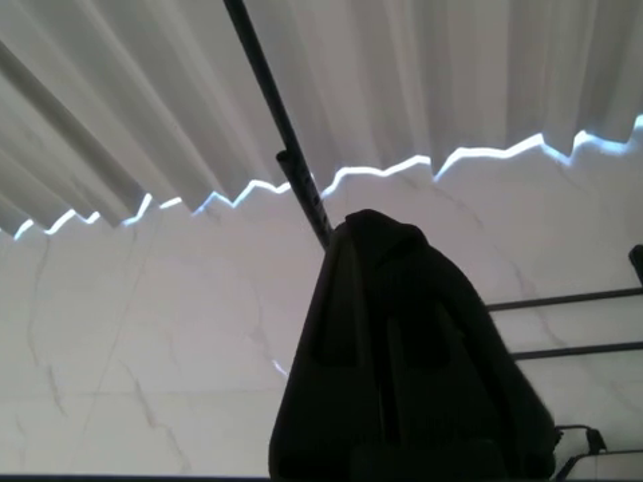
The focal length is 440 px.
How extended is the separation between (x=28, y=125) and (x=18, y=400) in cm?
92.9

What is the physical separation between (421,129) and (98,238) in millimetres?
1341

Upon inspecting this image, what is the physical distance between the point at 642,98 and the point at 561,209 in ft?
1.287

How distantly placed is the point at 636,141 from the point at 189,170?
1539 mm

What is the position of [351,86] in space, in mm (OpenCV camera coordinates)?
(93, -472, 1327)

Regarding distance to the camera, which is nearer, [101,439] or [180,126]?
[101,439]

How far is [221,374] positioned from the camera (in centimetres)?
130.8

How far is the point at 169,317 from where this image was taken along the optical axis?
148.1 centimetres

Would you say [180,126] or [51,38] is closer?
[51,38]

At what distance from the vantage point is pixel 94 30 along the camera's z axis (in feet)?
4.040

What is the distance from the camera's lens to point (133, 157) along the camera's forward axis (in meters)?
1.614

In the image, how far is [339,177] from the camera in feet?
5.319

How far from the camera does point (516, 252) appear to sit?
127.2 cm

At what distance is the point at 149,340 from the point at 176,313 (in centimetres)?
12.0

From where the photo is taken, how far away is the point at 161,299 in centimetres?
153.5

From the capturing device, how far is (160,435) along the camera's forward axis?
1247 millimetres

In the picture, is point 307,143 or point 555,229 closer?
point 555,229

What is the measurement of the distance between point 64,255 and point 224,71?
107.1 centimetres

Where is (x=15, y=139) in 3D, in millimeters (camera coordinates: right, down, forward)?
(-1098, -364, 1567)

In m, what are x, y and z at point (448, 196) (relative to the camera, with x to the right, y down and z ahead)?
(0.424, -0.150, 1.451)

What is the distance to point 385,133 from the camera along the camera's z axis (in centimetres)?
146.5
